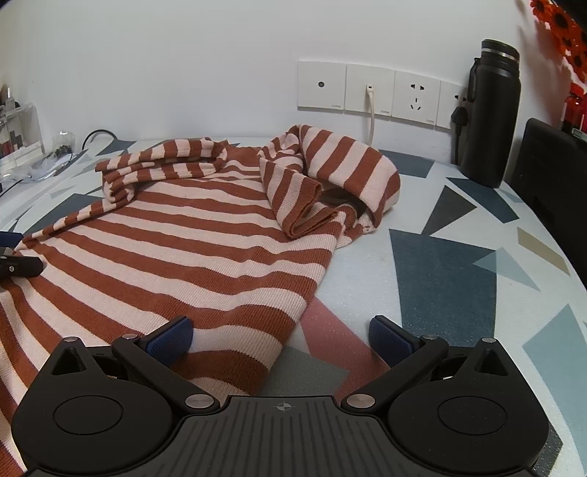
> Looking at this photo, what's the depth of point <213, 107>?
48.5 cm from the camera.
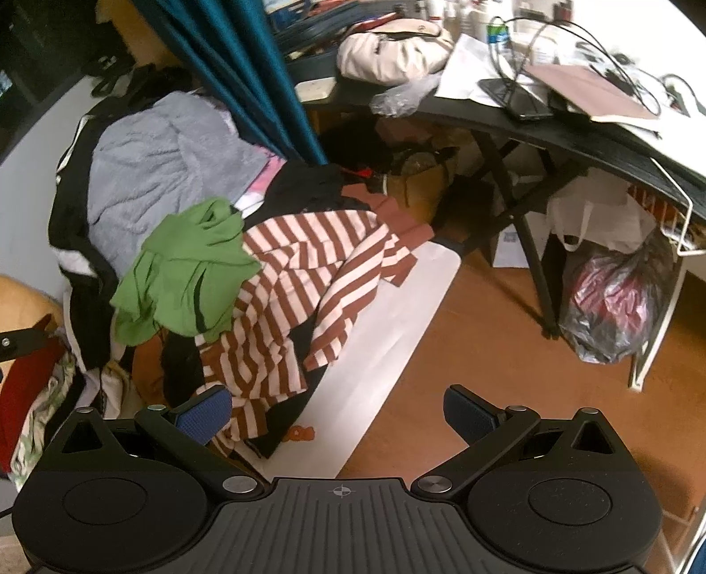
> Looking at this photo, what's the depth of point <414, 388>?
93.2 cm from the camera.
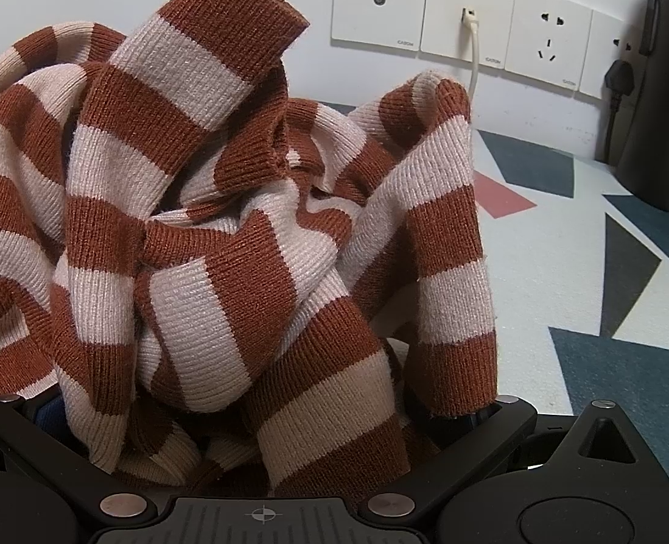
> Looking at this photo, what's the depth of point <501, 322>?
20.6 cm from the camera.
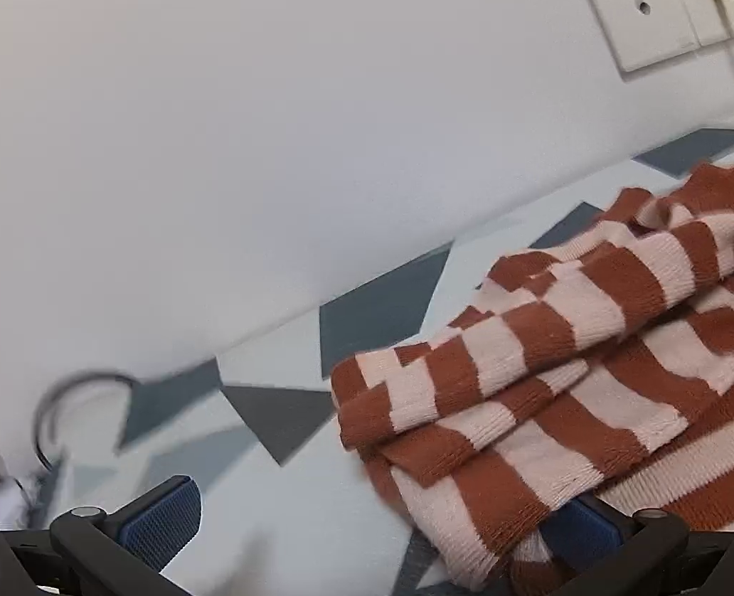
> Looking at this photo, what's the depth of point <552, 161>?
37.8 cm from the camera.
